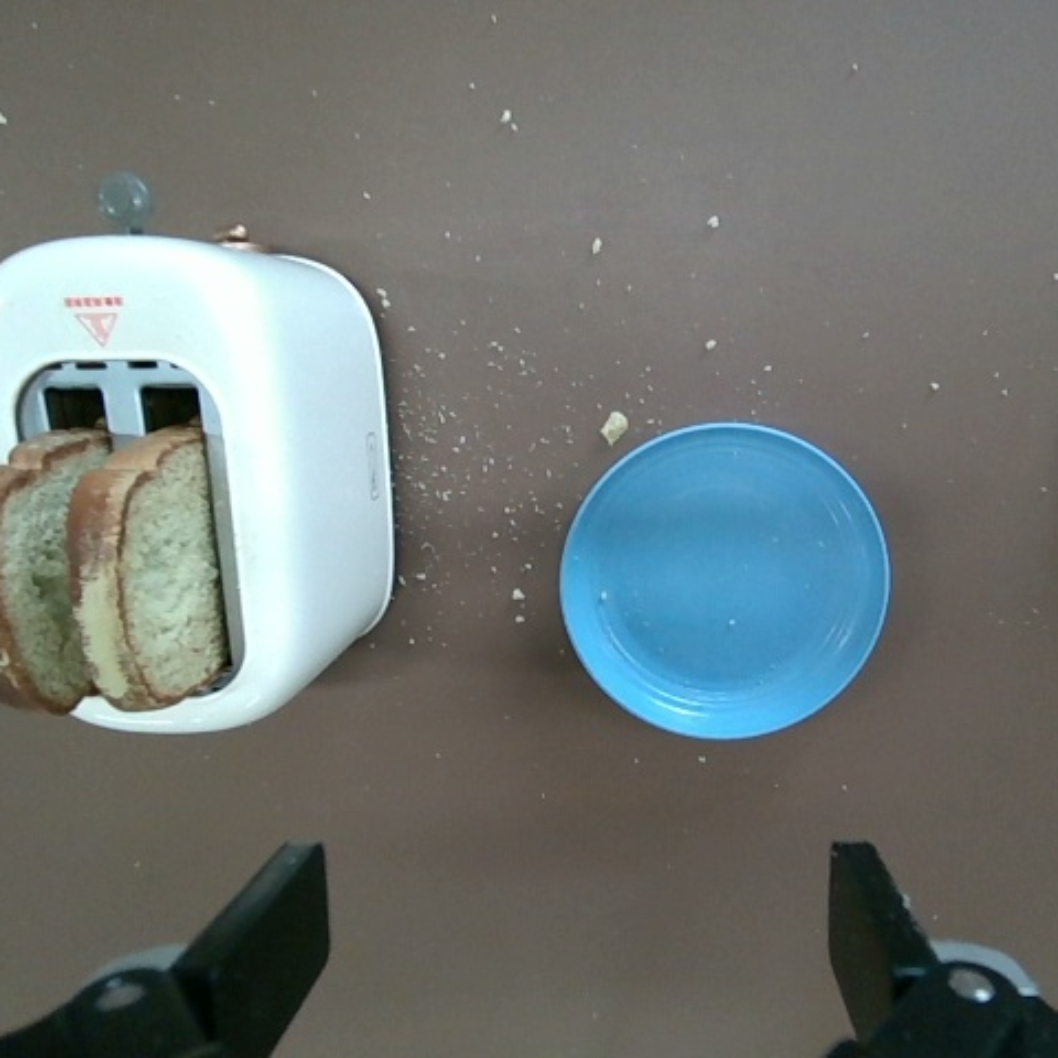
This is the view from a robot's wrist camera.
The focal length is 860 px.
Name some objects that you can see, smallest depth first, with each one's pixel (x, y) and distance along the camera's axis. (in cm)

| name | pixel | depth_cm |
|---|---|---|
| bread slice | [148, 605] | 32.8 |
| blue plate | [721, 580] | 53.4 |

